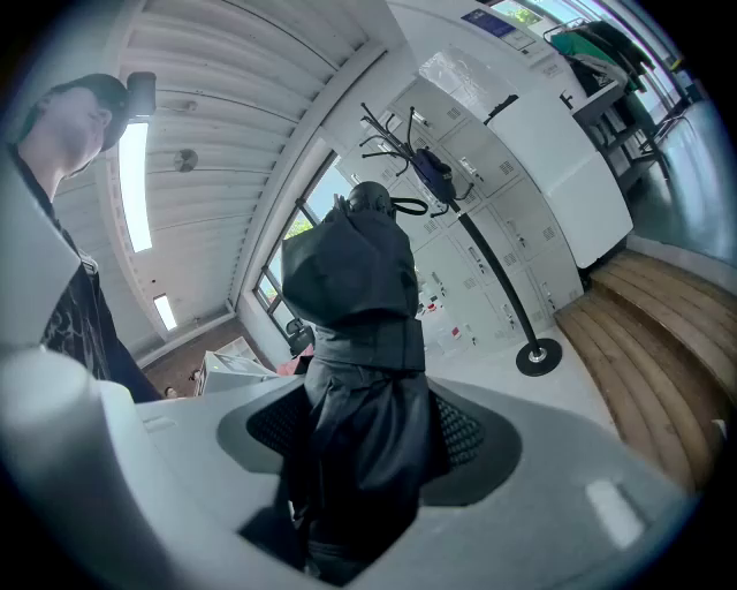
depth from camera for the spot at pixel (250, 402)
Answer:
2.5 inches.
What's the range from the camera to the rack at (485, 254)?
Answer:
29.2 inches.
Estimate the camera's range to the spot at pixel (460, 195).
Answer:
34.1 inches.
The umbrella at (359, 335) or the spot at pixel (293, 216): which one is nearer the camera?
Answer:
The umbrella at (359, 335).
Pick the nearer of the spot at pixel (503, 356) and the spot at pixel (245, 254).
Answer:
The spot at pixel (503, 356).
Tell me the distance between the camera and the spot at pixel (339, 164).
Answer:
43.7 inches.
Need depth of the spot at pixel (290, 342) from the camera.
Answer:
86.3 inches.
